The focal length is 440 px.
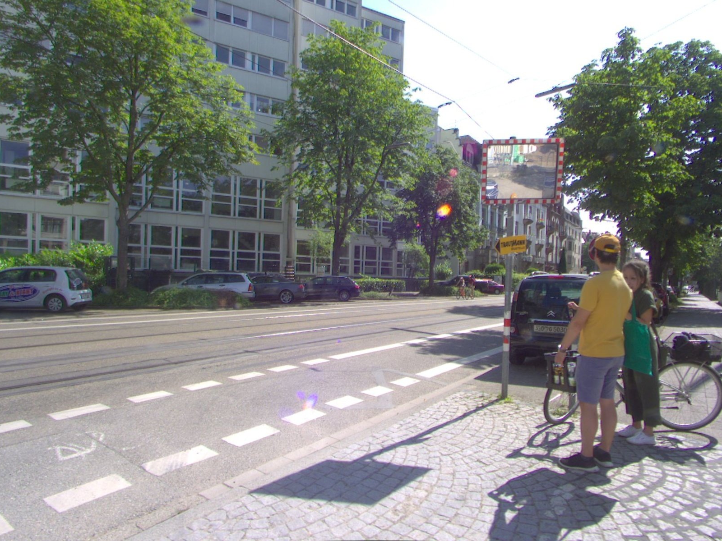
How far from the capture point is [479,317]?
17923 mm

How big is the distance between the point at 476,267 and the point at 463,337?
4966 cm

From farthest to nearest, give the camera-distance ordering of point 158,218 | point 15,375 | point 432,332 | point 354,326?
point 158,218
point 354,326
point 432,332
point 15,375

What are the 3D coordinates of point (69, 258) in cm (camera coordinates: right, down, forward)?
(-1344, -54, 2091)

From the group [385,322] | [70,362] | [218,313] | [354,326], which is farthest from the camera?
[218,313]

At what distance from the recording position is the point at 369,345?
9601mm

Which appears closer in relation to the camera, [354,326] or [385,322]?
[354,326]

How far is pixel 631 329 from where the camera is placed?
341 cm

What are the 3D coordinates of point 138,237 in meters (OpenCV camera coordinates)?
(-16.41, -2.36, 33.38)

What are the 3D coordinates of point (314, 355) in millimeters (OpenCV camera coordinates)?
(-834, 1493, 8031)

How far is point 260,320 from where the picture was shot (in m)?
13.7

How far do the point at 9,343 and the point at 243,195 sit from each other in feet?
94.5

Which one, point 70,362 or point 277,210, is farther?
point 277,210

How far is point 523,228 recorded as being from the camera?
75991 millimetres

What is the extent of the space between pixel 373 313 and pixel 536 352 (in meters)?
11.0

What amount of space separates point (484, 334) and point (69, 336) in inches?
393

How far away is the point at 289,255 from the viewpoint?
37.9 metres

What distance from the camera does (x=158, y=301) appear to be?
17295mm

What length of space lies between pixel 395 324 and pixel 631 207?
813cm

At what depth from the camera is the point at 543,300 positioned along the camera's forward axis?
23.9ft

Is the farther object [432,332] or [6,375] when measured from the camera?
[432,332]

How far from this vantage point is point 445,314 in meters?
18.3

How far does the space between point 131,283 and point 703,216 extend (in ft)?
86.8
